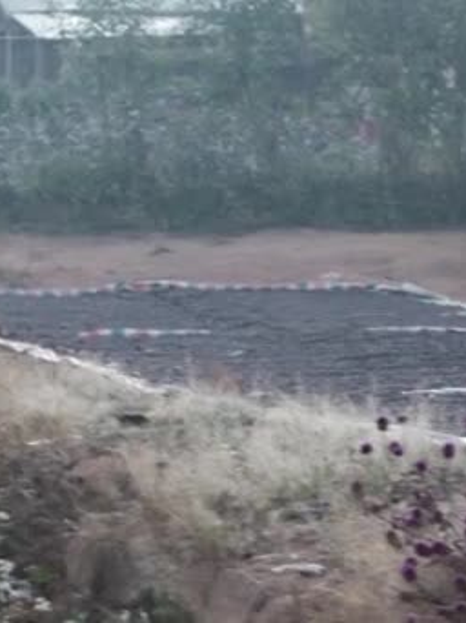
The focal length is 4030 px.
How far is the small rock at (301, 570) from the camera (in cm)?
1109.0
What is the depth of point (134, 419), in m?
14.91
